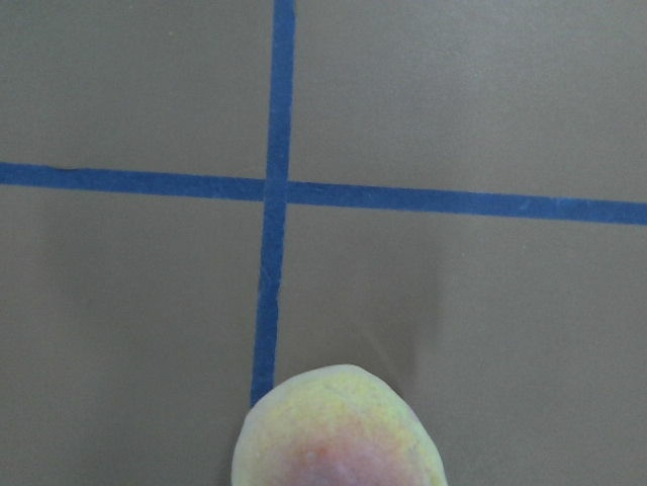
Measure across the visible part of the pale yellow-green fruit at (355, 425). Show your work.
Real span ~ 6.3 cm
Edge pixels: (244, 425), (422, 425)
Span in the image = 422 - 244 = 178 px
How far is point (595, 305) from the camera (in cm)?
20.2
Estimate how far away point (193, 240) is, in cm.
20.6
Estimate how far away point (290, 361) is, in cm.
20.4
